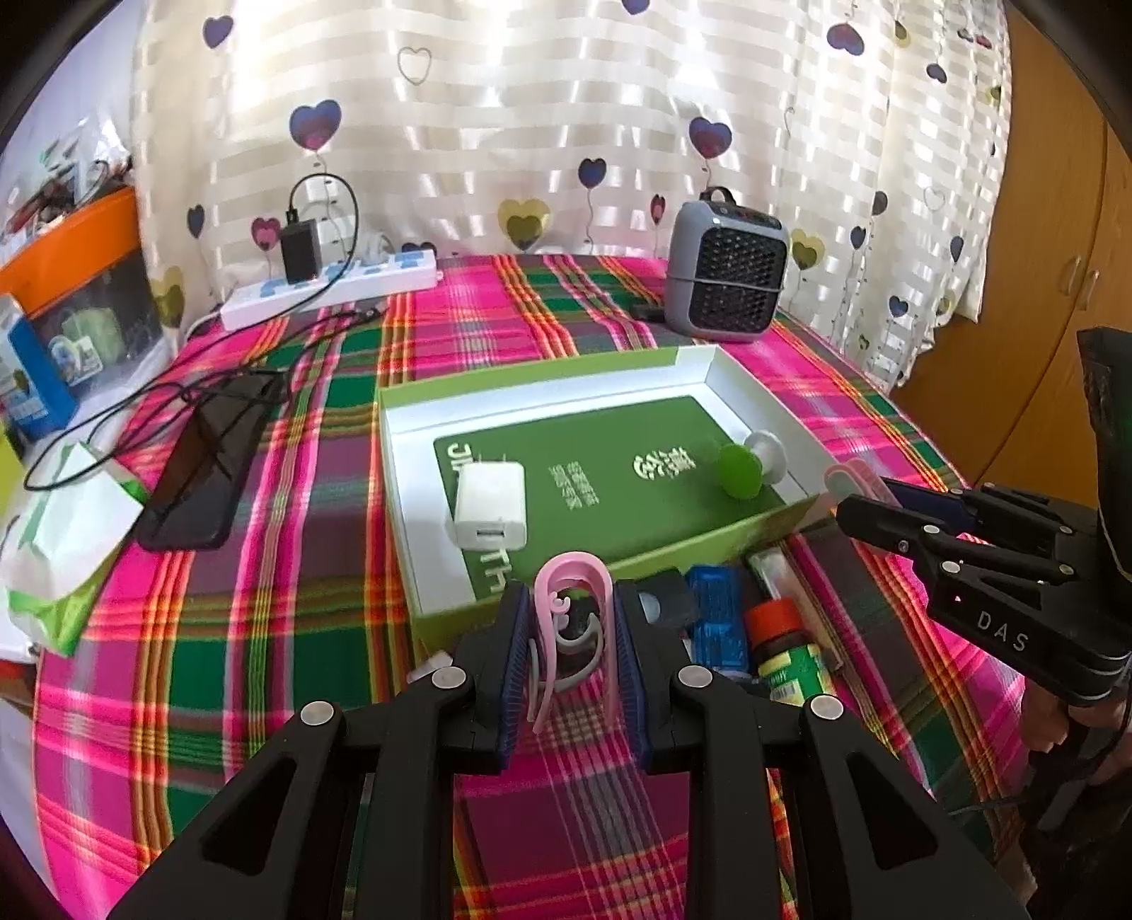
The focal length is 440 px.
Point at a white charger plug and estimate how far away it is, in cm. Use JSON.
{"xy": [489, 519], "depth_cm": 18.8}
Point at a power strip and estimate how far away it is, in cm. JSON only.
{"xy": [249, 305], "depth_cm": 34.4}
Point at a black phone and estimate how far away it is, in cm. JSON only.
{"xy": [190, 509], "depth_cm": 18.5}
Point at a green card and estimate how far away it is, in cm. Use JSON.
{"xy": [622, 480], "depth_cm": 24.1}
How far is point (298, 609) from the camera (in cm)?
16.7
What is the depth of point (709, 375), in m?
0.315
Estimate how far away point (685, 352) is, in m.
0.294
